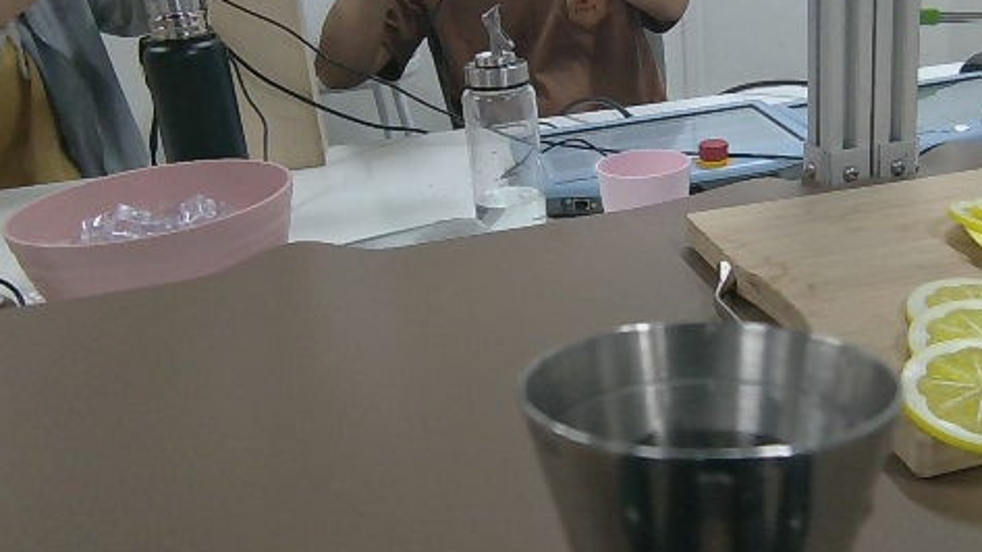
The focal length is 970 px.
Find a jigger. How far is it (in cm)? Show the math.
Location: (708, 507)
Endpoints: (559, 511), (866, 511)
Apparent size = 866 − 559 = 307 px
Physical size ≈ 5.4 cm
Distance from the camera = focal length × physical size ÷ apparent size = 970 × 5.4 ÷ 307 = 17.1 cm
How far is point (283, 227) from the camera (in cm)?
72.9
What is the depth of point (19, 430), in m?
0.395
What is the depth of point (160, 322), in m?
0.487
